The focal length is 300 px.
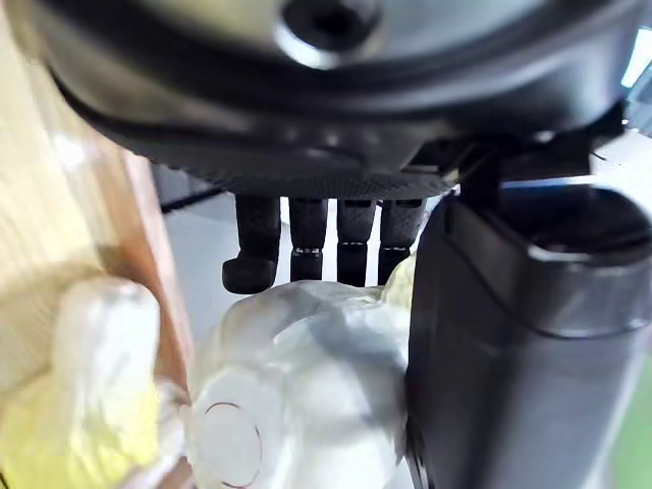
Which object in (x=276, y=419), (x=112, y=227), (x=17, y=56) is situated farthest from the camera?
(x=112, y=227)

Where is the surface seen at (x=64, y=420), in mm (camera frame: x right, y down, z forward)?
(-224, 130, 246)

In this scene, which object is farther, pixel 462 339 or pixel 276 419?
pixel 276 419

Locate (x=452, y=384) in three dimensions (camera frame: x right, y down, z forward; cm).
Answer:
(2.3, 2.5, 6.1)

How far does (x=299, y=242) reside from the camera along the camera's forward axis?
0.15 meters

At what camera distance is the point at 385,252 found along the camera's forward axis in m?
0.15

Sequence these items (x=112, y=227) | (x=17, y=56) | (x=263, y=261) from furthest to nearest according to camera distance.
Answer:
(x=112, y=227) → (x=17, y=56) → (x=263, y=261)

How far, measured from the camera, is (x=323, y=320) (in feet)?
0.31

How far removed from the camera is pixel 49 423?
0.25 metres

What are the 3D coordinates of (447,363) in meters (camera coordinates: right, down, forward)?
(0.022, 0.021, 0.062)

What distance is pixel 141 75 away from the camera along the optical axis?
0.04m

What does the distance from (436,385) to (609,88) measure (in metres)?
0.06

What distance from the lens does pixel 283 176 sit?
0.209 feet

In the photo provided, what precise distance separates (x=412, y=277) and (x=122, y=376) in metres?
0.27

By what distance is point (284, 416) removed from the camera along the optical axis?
8.0 cm

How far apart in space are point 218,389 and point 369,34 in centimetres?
9.0

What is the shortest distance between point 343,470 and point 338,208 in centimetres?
9.9

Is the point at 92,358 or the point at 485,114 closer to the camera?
the point at 485,114

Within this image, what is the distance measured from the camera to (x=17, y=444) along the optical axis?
238 millimetres

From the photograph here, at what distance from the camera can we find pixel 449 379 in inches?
2.45

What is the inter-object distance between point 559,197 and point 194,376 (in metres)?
0.11

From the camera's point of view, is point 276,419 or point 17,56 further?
point 17,56

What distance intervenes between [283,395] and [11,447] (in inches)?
12.38
